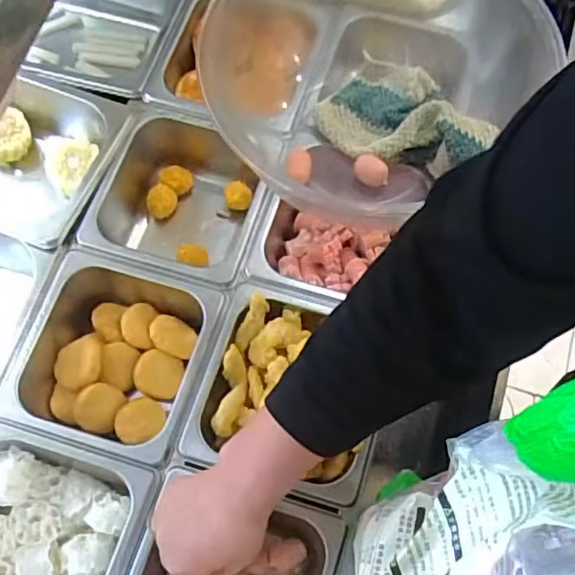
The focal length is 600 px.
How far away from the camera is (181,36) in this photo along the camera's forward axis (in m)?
0.689

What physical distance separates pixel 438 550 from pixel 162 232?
1.493ft

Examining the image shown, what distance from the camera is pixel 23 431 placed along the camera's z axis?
488mm

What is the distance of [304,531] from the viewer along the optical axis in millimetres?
500

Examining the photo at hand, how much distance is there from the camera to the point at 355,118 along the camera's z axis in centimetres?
62.9

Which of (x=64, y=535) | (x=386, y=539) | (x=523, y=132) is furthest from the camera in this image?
(x=64, y=535)

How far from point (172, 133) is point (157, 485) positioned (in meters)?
0.364

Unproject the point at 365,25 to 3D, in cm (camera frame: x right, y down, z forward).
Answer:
(8.3, -27.3, 70.8)

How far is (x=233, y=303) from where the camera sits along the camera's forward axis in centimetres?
54.8

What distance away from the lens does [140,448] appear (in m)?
0.485

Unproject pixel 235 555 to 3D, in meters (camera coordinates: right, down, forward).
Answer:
(-0.037, 0.187, 0.390)

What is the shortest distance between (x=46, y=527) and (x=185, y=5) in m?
0.561

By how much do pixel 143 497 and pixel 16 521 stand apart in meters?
0.118

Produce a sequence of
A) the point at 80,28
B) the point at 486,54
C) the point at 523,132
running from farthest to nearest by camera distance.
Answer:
1. the point at 80,28
2. the point at 486,54
3. the point at 523,132

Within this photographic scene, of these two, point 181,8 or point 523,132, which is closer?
point 523,132

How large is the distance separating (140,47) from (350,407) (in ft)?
1.771

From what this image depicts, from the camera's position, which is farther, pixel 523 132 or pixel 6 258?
pixel 6 258

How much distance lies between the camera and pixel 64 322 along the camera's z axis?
23.01 inches

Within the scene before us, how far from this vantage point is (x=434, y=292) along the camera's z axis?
13.59 inches

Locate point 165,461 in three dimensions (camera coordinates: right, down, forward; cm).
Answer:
(-10.3, 14.7, 48.4)

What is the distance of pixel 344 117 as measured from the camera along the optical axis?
629mm

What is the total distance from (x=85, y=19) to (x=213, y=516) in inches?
24.90
